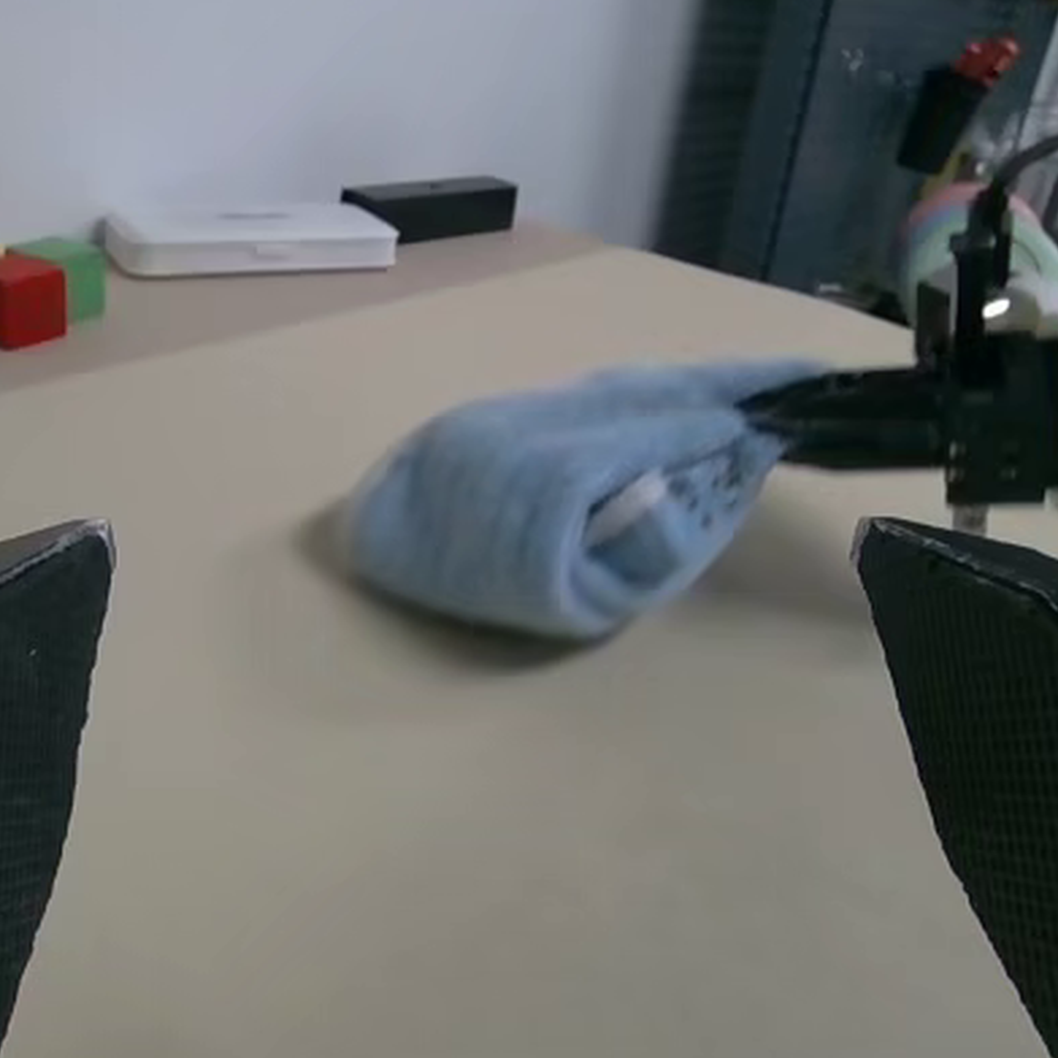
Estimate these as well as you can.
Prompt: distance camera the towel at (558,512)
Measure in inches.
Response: It's 11.9 inches away.

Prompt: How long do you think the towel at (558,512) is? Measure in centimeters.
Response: Approximately 14.0 centimeters.

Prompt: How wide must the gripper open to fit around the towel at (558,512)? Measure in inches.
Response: I'd put it at 3.2 inches.

